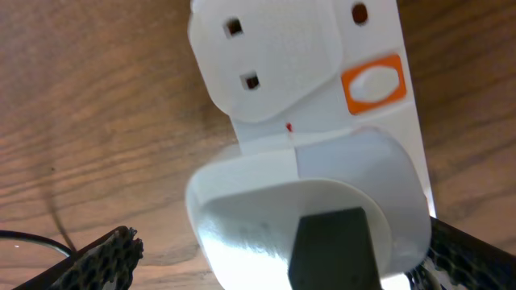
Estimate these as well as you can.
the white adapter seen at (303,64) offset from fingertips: 0.6 inches right, 2.3 inches up, 0.7 inches forward
